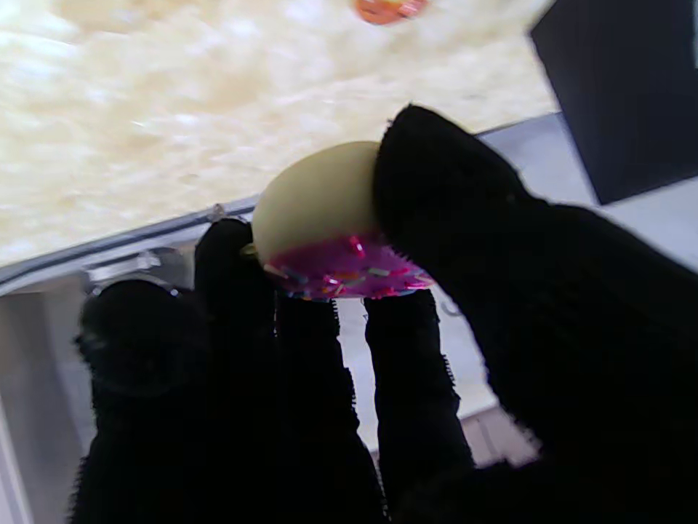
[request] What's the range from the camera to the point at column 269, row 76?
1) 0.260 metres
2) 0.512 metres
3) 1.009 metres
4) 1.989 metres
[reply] 1) 0.260 metres
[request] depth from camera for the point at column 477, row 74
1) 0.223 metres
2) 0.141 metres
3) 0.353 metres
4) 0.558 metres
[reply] 3) 0.353 metres
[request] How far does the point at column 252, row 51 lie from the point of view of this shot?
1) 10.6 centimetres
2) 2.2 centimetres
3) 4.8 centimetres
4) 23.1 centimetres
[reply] 4) 23.1 centimetres
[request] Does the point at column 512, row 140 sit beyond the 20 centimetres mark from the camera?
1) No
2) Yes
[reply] 2) Yes
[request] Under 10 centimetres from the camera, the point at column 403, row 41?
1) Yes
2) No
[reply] 2) No
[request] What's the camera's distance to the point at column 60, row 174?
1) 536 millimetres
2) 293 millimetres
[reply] 2) 293 millimetres
